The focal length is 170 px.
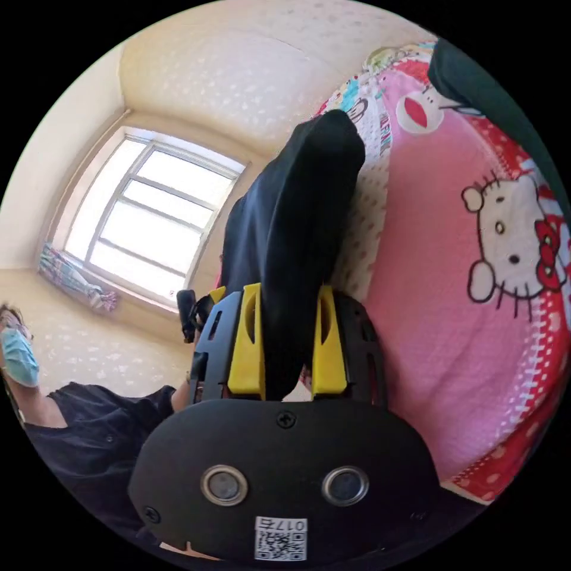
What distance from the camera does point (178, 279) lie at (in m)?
1.557

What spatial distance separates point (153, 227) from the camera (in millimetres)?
1402

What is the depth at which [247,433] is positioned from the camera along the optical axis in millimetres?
40

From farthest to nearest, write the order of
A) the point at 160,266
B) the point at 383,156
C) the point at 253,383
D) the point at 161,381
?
the point at 160,266 > the point at 161,381 > the point at 383,156 > the point at 253,383

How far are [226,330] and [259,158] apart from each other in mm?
2195

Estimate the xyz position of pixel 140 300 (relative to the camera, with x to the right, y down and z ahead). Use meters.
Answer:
(-1.391, 0.078, 1.251)

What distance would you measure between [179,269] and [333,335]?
1890 millimetres

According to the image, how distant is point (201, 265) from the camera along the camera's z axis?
1473 millimetres

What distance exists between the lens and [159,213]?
139.1 centimetres

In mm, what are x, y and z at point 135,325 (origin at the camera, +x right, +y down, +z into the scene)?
(-1475, 321, 1238)

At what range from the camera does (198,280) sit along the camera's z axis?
147.1 cm

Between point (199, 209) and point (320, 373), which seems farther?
point (199, 209)

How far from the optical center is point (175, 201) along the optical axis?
1.477 m

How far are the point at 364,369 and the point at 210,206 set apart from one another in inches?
80.82

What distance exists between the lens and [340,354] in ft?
0.234

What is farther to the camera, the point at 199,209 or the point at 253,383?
the point at 199,209

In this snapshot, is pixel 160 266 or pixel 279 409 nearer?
pixel 279 409

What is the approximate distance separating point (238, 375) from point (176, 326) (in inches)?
67.96

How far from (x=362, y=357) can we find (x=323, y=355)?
0.061 ft

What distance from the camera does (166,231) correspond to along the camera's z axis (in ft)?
4.818

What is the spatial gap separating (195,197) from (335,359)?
6.958 ft

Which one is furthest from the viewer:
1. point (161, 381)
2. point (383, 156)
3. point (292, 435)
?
point (161, 381)

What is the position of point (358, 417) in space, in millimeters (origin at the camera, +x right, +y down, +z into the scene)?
(25, 42, 43)
